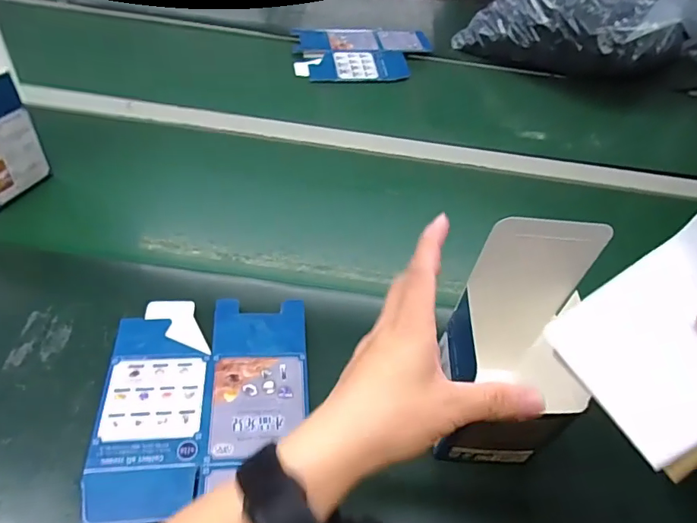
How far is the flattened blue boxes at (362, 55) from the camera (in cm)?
81.8
